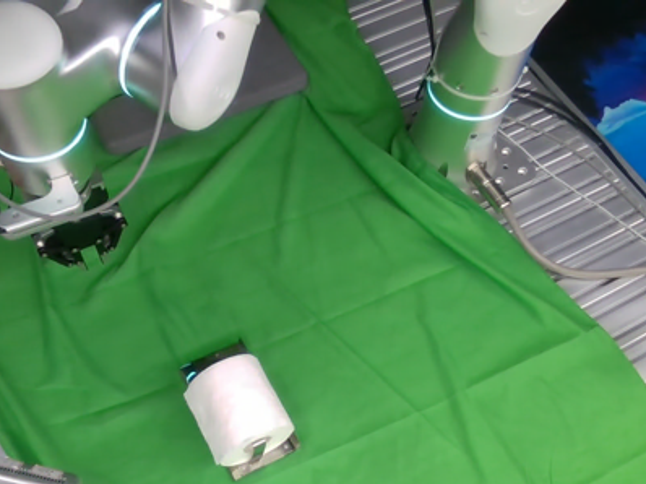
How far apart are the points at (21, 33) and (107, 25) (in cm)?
9.1
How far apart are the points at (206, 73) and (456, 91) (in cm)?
48.8
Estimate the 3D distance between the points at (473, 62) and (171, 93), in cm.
48.3
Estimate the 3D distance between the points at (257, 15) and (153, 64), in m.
0.107
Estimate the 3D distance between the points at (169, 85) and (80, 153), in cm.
14.5
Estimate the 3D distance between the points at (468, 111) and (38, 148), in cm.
62.3
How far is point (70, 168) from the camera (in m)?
0.778
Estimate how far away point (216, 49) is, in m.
0.679
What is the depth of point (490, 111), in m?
1.078
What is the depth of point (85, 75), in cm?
68.8
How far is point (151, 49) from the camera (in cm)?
68.8
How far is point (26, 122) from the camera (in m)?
0.688
